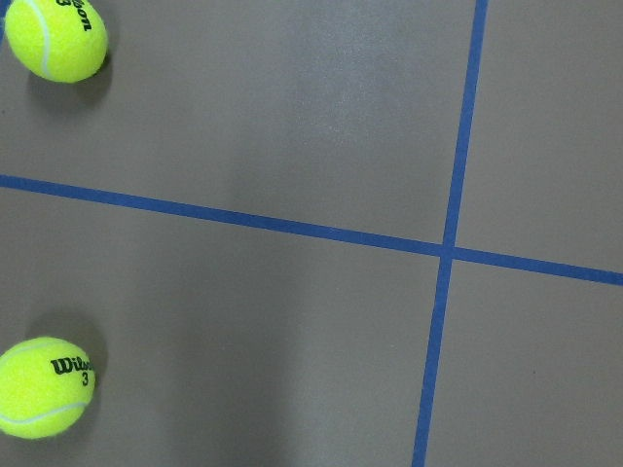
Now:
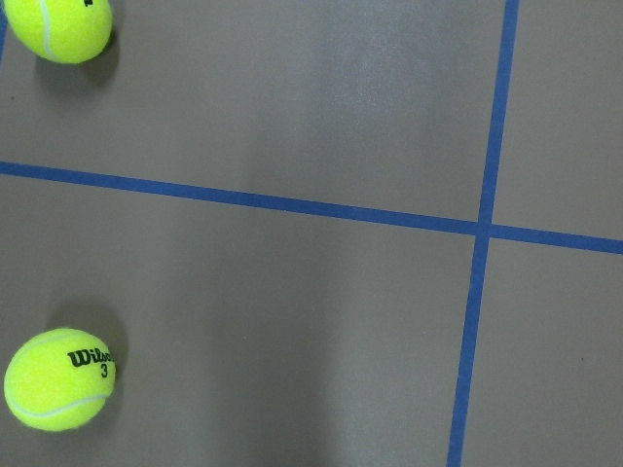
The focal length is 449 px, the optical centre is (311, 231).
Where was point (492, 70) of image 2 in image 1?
[456, 108]
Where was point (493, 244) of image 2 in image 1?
[455, 265]
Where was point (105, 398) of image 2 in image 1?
[84, 406]
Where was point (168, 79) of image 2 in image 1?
[158, 101]
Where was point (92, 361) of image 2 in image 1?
[74, 369]
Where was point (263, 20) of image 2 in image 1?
[250, 52]
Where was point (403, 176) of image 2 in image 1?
[376, 201]
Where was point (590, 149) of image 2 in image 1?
[541, 182]
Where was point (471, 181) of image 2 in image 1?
[437, 207]
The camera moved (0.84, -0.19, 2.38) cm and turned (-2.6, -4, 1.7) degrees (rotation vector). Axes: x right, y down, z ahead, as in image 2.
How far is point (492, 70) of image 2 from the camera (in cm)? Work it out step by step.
In image 1: (456, 108)
Lens distortion: small
With the camera's turn undone = (456, 108) rotated by (2.6, 4, -1.7) degrees = (490, 77)
Parallax in y = 77 − 70 = 7 px, too small to triangulate
Depth by eye ≈ 34.3 cm
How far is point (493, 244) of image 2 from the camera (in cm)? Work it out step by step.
In image 1: (455, 265)
Lens distortion: small
With the camera's turn undone = (455, 265) rotated by (2.6, 4, -1.7) degrees = (491, 240)
Parallax in y = 240 − 244 = -4 px, too small to triangulate
Depth by eye ≈ 33.8 cm
